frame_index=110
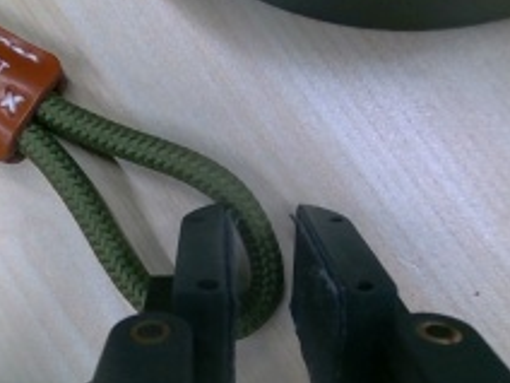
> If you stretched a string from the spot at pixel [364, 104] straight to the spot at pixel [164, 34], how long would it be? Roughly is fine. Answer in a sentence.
The real-world distance between the spot at pixel [364, 104] and the spot at pixel [164, 34] is approximately 5 centimetres.
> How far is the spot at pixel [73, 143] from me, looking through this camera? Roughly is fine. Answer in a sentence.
The depth of the spot at pixel [73, 143] is 12 centimetres.
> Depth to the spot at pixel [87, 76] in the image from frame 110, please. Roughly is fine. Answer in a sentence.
The photo places the spot at pixel [87, 76] in the image from frame 110 at a depth of 12 centimetres.
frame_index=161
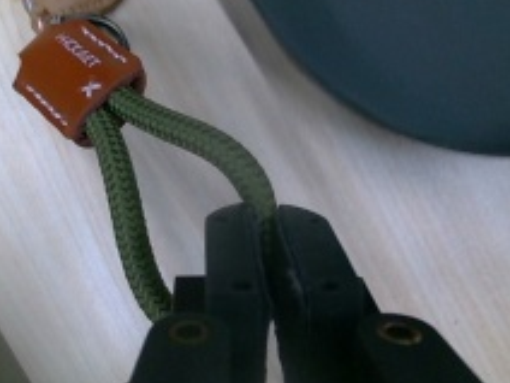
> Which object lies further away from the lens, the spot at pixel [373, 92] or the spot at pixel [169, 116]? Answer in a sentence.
In this photo, of the spot at pixel [373, 92] and the spot at pixel [169, 116], the more distant one is the spot at pixel [373, 92].
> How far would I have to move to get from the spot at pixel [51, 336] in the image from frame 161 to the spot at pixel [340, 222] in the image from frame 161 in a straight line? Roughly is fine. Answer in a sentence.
The straight-line distance between the spot at pixel [51, 336] in the image from frame 161 and the spot at pixel [340, 222] in the image from frame 161 is 11 centimetres.
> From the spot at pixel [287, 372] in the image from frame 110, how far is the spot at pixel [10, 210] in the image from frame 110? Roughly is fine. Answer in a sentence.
In the real scene, the spot at pixel [287, 372] in the image from frame 110 and the spot at pixel [10, 210] in the image from frame 110 are separated by 7 centimetres, point to point.
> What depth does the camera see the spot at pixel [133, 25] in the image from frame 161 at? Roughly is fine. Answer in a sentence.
The depth of the spot at pixel [133, 25] in the image from frame 161 is 17 centimetres.
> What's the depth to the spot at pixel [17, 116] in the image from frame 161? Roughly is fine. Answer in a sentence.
The spot at pixel [17, 116] in the image from frame 161 appears at a camera distance of 17 centimetres.
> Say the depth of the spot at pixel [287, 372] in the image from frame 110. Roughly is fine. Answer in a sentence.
The estimated depth of the spot at pixel [287, 372] in the image from frame 110 from the camera is 11 centimetres.
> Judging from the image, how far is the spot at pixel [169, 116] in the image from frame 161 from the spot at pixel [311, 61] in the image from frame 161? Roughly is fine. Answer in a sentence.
Measured in 3D, the distance from the spot at pixel [169, 116] in the image from frame 161 to the spot at pixel [311, 61] in the image from frame 161 is 6 centimetres.
